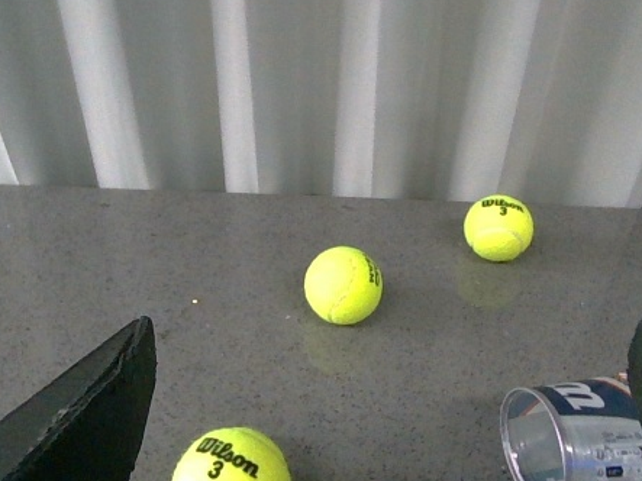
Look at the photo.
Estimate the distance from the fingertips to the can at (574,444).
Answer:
0.268 meters
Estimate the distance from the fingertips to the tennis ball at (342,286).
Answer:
0.375 meters
